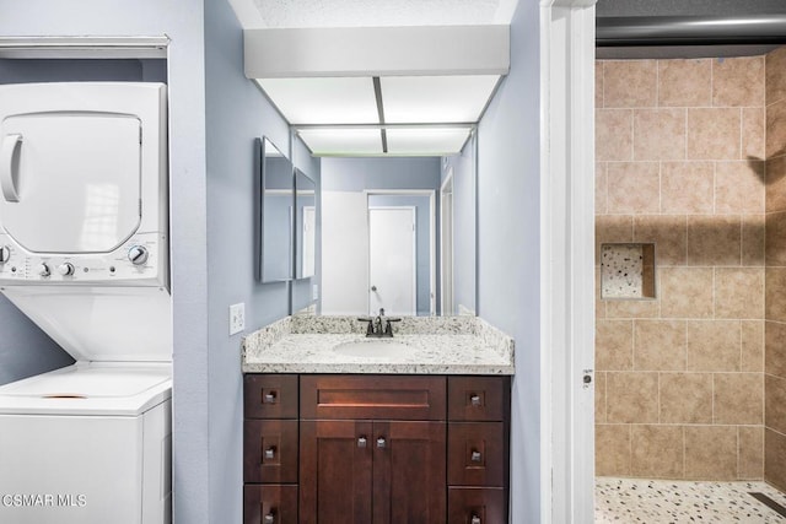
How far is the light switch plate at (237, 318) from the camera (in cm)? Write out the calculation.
Endpoints: (237, 303), (237, 333)
Real size ≈ 12.4 cm
Size in pixels = 333 - 303 = 30 px
Focal length ≈ 400 px
Distance from the camera = focal length * real size / size in pixels = 400 * 12.4 / 30 = 165.3 cm
